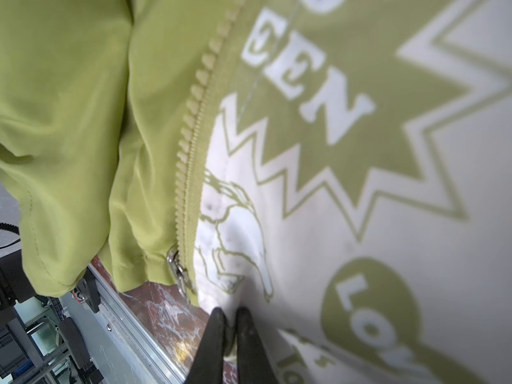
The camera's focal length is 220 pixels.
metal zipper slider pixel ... x=177, y=266
